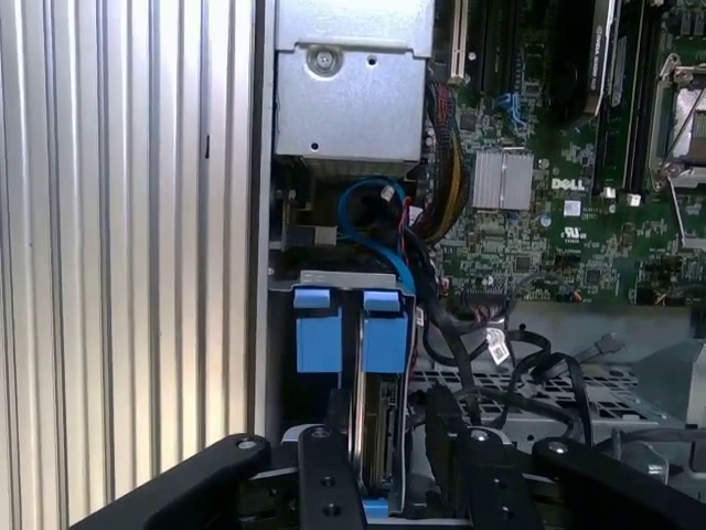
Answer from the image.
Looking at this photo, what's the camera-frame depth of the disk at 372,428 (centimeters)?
21.4 cm
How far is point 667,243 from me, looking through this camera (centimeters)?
34.2 cm
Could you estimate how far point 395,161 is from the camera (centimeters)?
18.9 cm
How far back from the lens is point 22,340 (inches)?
14.1 in
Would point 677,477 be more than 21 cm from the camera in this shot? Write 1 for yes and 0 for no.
1
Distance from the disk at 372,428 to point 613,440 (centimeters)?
13.2 cm
